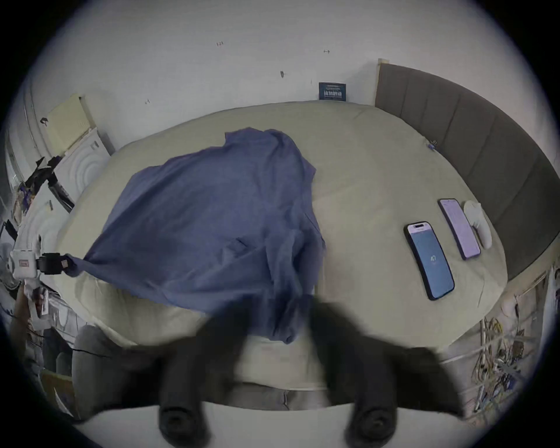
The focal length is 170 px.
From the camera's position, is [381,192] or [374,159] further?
[374,159]

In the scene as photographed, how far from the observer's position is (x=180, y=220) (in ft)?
1.02

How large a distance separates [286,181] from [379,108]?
0.87 meters

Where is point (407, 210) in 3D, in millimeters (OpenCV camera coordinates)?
(262, -28, 275)

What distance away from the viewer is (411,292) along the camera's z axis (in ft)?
0.64

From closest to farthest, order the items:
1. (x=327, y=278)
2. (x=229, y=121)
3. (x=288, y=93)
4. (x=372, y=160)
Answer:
(x=327, y=278), (x=372, y=160), (x=229, y=121), (x=288, y=93)

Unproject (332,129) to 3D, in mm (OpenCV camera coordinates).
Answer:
(182, -329, 493)

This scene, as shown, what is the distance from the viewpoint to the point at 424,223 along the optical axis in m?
0.25

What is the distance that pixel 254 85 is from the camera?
2.503ft

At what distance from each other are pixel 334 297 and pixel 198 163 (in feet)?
1.49

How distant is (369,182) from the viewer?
0.33 metres

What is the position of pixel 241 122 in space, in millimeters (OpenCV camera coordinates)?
(-168, -441, 622)

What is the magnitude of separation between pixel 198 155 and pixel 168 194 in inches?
6.15

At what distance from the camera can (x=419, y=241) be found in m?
0.23

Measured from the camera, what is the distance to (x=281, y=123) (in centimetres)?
55.9

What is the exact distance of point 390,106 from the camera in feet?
1.91

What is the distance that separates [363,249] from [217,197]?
30.0cm

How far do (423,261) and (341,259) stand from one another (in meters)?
0.15

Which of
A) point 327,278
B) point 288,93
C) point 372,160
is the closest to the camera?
point 327,278

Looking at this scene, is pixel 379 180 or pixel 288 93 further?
pixel 288 93

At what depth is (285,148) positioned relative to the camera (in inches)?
15.79

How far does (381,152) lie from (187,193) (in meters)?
0.53

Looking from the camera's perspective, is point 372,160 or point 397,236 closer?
point 397,236
